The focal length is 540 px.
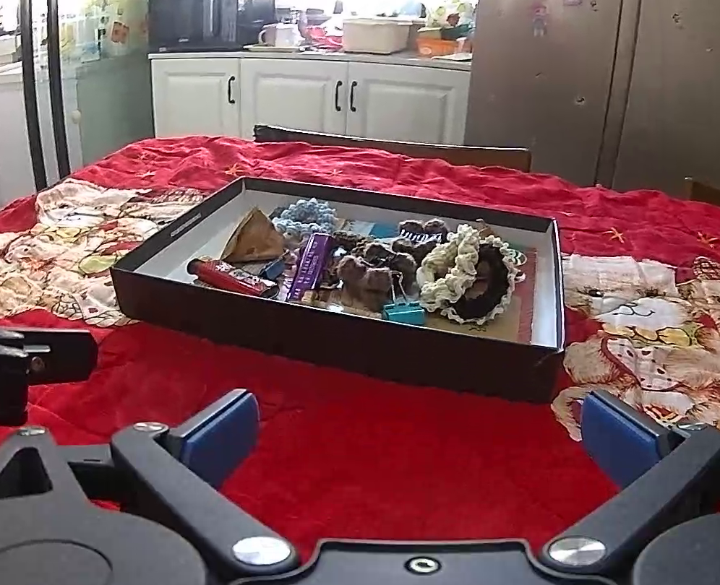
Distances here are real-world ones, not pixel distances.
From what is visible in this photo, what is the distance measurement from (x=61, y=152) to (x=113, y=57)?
502 mm

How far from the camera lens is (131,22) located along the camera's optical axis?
201.8 cm

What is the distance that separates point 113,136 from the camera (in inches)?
83.55

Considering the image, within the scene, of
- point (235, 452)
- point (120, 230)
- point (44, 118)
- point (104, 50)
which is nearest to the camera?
point (235, 452)

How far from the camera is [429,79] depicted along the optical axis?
177.7cm

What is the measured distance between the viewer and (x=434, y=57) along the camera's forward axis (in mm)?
1827

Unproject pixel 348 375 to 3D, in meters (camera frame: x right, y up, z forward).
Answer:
(-0.008, -0.053, 0.343)

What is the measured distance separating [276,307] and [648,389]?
25.2cm

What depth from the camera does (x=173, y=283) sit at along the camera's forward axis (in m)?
0.358

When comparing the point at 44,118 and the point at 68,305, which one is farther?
the point at 44,118

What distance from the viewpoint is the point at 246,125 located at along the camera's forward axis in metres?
2.060

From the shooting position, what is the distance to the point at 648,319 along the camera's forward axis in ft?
1.303

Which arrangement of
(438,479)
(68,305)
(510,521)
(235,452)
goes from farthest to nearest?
(68,305)
(438,479)
(510,521)
(235,452)

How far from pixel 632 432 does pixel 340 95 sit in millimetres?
1958

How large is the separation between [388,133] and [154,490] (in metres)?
1.944

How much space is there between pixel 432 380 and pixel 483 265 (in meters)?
0.109

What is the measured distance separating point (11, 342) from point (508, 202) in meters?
0.574

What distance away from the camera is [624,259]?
481mm

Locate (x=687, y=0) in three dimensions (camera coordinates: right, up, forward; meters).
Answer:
(0.867, 0.791, 1.096)

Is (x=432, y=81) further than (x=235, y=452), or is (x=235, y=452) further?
(x=432, y=81)

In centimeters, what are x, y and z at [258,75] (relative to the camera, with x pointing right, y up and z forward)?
(-40.9, 83.2, 194.6)

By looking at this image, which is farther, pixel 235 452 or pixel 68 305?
pixel 68 305

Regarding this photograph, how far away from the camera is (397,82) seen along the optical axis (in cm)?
181.7
